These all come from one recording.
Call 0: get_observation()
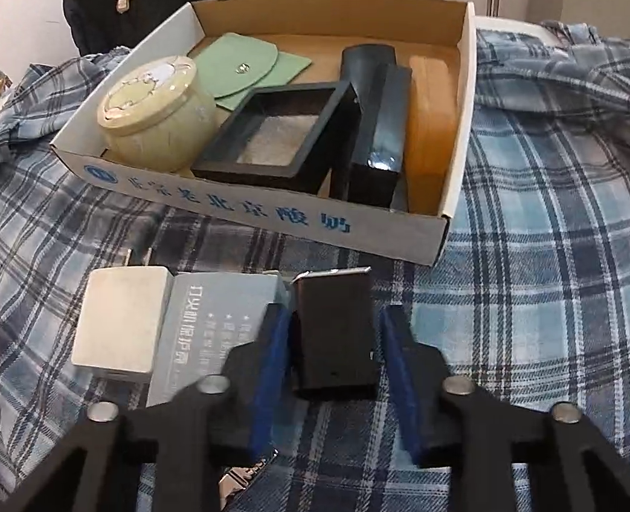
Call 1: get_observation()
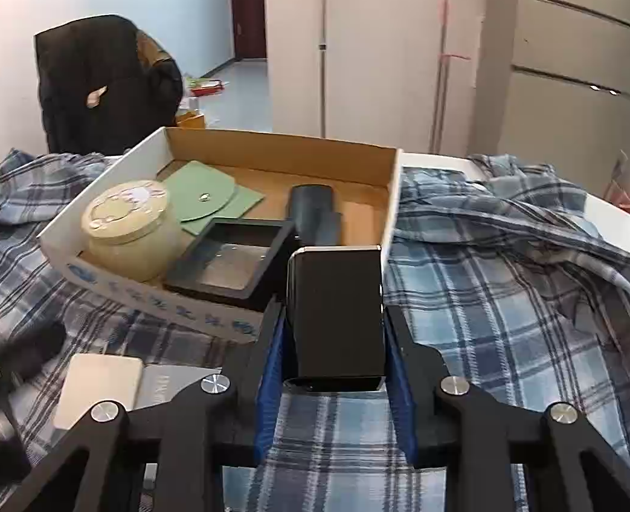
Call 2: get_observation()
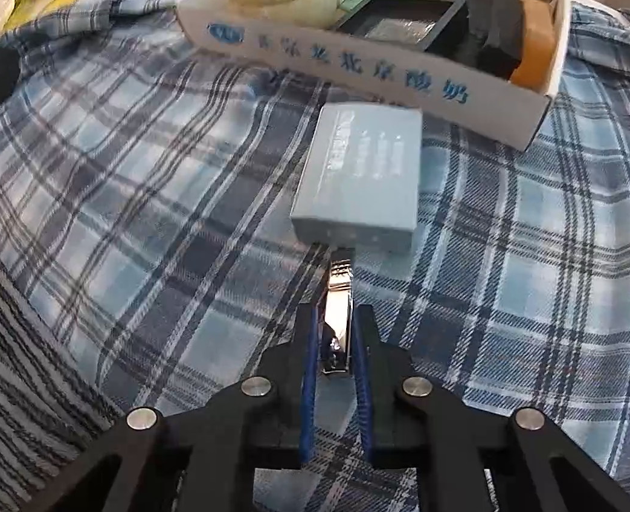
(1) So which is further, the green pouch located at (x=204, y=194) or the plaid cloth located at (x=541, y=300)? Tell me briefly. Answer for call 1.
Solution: The green pouch is the more distant one.
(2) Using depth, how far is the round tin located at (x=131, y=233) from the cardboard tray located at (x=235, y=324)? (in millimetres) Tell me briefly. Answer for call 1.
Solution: Around 93 mm, point to point.
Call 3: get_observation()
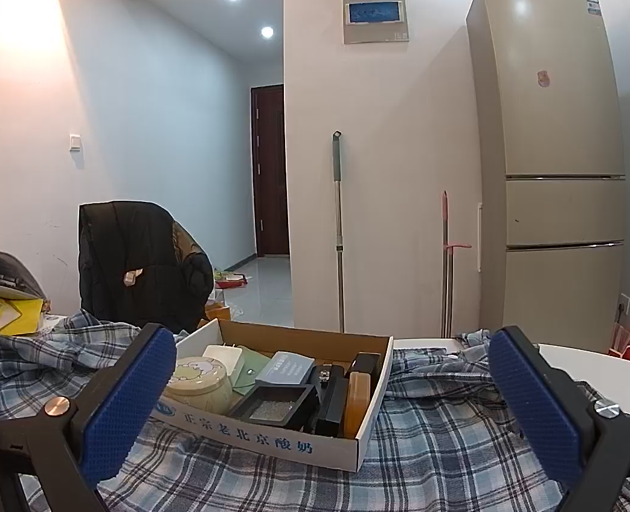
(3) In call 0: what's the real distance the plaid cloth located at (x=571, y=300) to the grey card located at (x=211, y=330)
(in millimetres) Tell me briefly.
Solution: Somewhere around 152 mm.
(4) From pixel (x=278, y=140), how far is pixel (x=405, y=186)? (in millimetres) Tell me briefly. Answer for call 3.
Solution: Looks like 3102 mm.
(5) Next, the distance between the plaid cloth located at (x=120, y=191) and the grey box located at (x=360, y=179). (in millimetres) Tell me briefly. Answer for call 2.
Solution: I'd say 131 mm.
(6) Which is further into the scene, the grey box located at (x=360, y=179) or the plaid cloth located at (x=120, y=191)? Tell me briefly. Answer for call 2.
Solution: The plaid cloth lies farther out.
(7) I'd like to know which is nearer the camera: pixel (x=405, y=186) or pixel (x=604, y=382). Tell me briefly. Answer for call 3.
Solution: That would be pixel (x=604, y=382).
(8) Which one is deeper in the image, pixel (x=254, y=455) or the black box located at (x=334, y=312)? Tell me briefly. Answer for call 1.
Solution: The more distant is the black box located at (x=334, y=312).
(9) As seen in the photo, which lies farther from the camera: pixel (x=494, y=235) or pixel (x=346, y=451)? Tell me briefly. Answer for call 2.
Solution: My answer is pixel (x=494, y=235).
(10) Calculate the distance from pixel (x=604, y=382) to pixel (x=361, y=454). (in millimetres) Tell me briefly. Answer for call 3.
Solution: Looks like 300 mm.
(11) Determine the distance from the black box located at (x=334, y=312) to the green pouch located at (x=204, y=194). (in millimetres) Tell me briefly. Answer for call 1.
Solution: About 240 mm.
